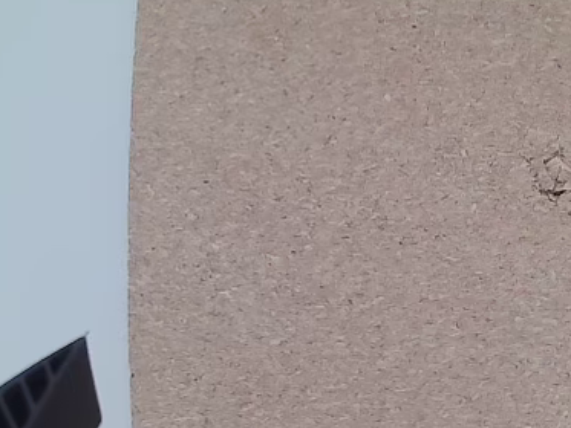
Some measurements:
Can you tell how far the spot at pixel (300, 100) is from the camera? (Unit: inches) About 9.3 inches.
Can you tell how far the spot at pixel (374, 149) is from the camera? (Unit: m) About 0.232 meters.
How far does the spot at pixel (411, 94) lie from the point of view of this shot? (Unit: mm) About 232 millimeters.
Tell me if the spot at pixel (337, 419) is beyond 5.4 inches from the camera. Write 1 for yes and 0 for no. 1
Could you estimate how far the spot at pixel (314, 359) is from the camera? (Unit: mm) About 231 millimeters.
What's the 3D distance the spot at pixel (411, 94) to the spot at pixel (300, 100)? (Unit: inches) About 1.2 inches.
